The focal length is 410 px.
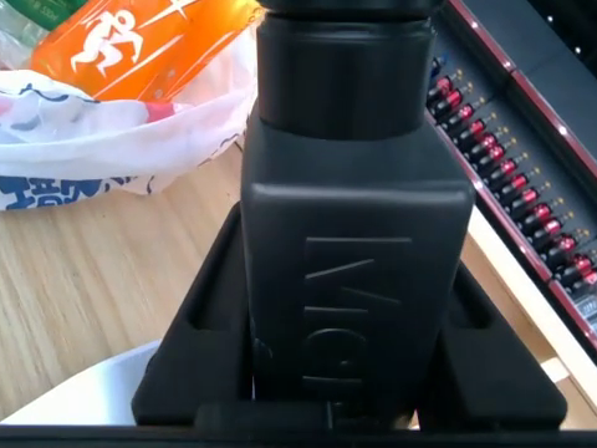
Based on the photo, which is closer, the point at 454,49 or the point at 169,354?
the point at 169,354

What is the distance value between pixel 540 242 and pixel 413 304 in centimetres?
205.2

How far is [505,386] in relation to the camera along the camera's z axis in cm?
6.8

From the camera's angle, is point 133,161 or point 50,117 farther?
point 133,161

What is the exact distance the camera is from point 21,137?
0.468 feet

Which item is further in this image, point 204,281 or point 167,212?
point 167,212

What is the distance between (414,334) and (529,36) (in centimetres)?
238.8

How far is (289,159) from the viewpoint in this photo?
0.197 feet

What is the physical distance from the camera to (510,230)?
1841 millimetres

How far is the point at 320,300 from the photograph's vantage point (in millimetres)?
65

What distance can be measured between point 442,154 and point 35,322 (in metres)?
0.16

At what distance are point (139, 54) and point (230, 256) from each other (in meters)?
0.15

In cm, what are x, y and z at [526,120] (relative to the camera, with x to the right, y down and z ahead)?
(108.9, -49.7, 192.8)

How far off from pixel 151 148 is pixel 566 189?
210.0 cm

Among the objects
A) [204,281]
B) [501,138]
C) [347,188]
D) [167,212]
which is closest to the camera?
[347,188]

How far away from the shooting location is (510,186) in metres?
1.89

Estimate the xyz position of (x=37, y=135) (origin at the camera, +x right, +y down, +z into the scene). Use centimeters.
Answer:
(-9.5, -3.2, 14.5)

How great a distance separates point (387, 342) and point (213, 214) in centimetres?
27.2

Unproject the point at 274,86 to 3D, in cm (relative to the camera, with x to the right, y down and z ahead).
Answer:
(-0.4, -2.2, 6.4)

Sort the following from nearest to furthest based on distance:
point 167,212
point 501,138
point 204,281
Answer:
point 204,281, point 167,212, point 501,138

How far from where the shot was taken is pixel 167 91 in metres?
0.23

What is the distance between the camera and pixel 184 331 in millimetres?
77

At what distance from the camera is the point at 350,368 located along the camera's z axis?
0.07 metres
